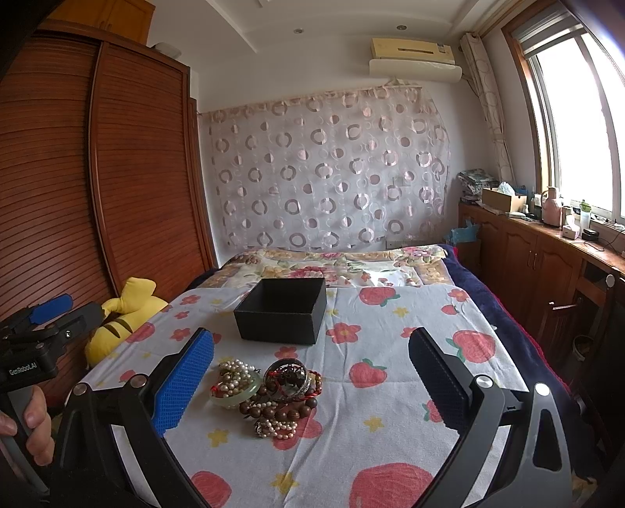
Prompt: Locate a soft printed cotton sheet and estimate the distance from the camera (cm). Format: JSON
Response: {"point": [391, 344], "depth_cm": 33}

